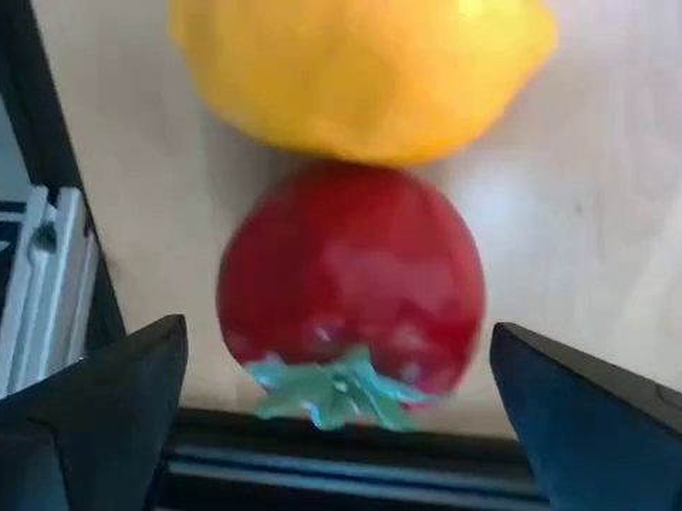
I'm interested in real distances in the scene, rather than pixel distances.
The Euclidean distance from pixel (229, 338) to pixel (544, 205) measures 4in.
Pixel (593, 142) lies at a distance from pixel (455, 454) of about 5in.
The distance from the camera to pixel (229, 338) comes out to 4in.
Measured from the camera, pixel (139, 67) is 5in away.
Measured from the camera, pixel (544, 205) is 6in away.
